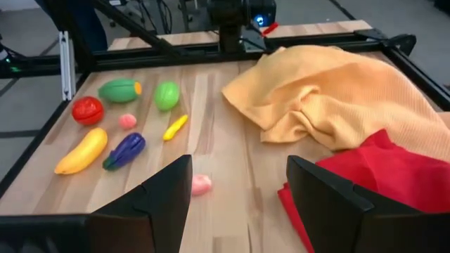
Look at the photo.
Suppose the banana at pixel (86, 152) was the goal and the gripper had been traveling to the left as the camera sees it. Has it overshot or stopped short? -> Stopped short.
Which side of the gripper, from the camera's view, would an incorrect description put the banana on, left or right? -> Right.
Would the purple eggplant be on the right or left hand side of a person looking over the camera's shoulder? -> Left.
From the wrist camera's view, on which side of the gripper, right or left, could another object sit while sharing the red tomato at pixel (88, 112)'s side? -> Left.
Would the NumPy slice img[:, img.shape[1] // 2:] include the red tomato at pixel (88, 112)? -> No.
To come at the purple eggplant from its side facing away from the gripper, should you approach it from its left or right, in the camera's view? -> Left.
